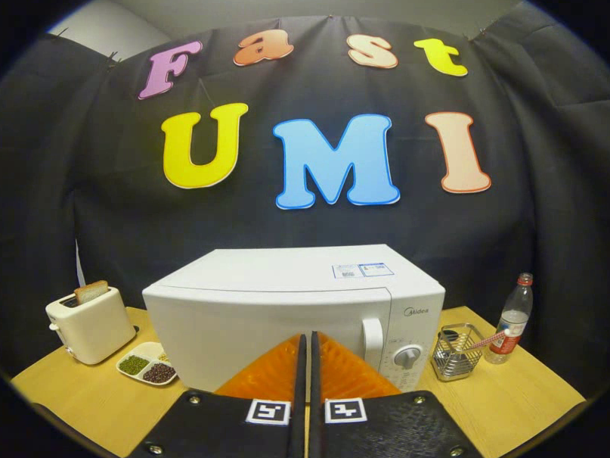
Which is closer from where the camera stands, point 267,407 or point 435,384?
point 267,407

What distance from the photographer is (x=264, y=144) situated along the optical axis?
66.9 centimetres

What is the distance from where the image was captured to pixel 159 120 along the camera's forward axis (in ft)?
2.21

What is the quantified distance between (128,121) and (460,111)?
1.14m

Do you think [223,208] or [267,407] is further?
[223,208]

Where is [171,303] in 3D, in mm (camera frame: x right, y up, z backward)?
(-161, -101, -254)

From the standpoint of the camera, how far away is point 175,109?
673 millimetres

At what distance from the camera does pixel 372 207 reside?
2.092ft

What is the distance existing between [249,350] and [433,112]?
0.79m

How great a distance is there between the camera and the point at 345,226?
2.149ft

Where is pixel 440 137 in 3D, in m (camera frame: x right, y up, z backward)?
(0.378, 0.300, -0.579)

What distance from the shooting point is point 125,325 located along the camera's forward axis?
18.13 inches

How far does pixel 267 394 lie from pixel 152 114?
967mm

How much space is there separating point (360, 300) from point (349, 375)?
160mm

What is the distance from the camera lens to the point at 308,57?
63.6 centimetres

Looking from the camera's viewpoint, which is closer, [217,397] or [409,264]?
[217,397]

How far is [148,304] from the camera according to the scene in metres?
0.26
